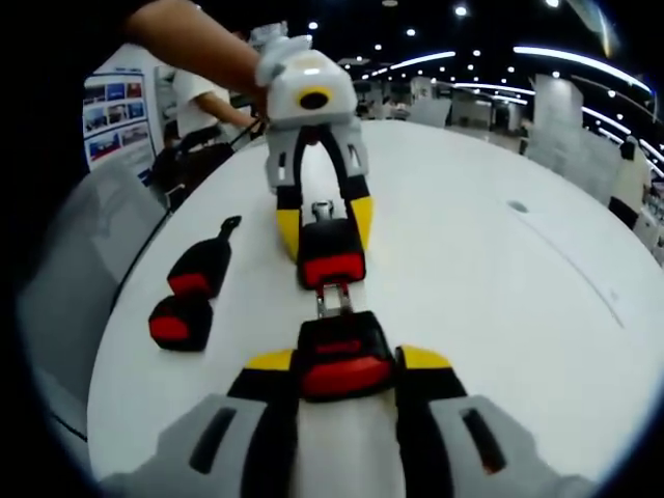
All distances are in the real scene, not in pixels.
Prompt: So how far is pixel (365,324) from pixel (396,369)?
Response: ~32 mm

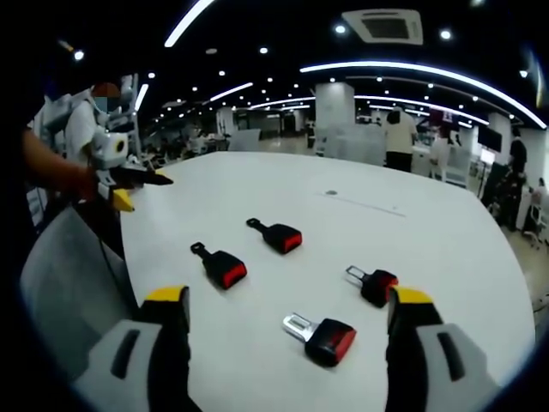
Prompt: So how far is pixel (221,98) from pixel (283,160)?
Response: ~6247 mm

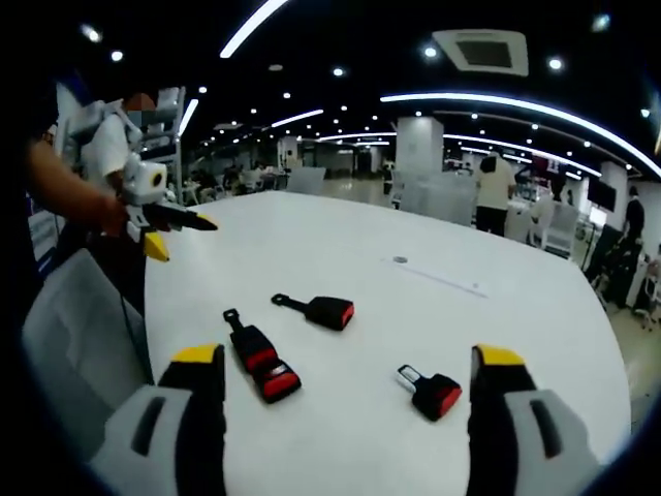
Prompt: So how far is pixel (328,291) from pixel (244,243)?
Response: ~393 mm

